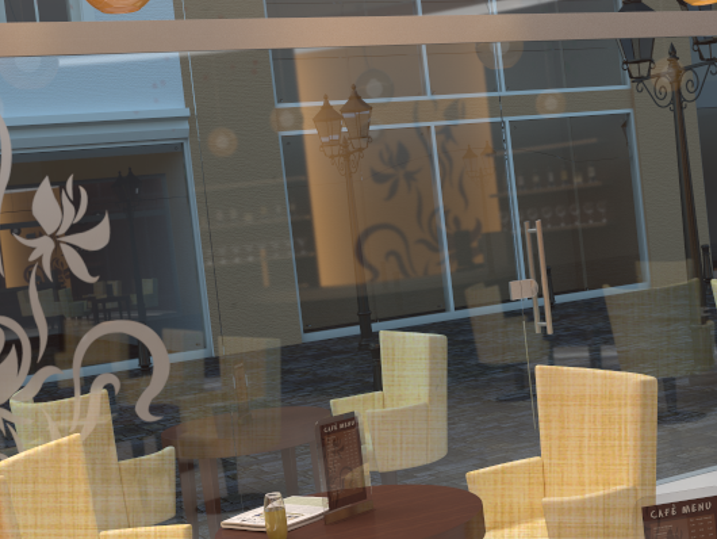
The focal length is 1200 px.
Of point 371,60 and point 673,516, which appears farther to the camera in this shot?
point 371,60

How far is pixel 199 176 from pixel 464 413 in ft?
5.94

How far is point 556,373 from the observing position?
4.50m

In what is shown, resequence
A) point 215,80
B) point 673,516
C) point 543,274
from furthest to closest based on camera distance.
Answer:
1. point 543,274
2. point 215,80
3. point 673,516

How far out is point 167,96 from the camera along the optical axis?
5.51 metres

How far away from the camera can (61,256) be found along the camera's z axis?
17.4 feet

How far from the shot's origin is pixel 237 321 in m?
5.62

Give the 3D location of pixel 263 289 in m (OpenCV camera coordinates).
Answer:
(-0.44, 0.09, 5.68)

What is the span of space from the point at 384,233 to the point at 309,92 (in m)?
0.78

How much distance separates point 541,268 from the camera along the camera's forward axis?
6.26 meters

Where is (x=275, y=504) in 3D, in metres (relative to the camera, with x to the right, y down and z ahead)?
(-0.25, 0.72, 3.68)

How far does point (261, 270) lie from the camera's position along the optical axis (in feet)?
18.6

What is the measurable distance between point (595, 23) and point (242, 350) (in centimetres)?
265

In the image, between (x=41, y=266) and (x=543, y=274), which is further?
(x=543, y=274)

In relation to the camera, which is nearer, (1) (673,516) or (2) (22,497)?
(1) (673,516)

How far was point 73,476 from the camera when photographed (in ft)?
13.6

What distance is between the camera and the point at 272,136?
225 inches

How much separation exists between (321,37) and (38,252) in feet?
5.51

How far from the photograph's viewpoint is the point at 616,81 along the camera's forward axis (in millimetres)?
6552

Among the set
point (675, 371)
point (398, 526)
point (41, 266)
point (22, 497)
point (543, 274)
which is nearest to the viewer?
point (398, 526)

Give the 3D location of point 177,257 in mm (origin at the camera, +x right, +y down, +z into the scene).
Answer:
(-816, -52, 5514)

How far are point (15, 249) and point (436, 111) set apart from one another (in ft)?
7.10

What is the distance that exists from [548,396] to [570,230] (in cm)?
207
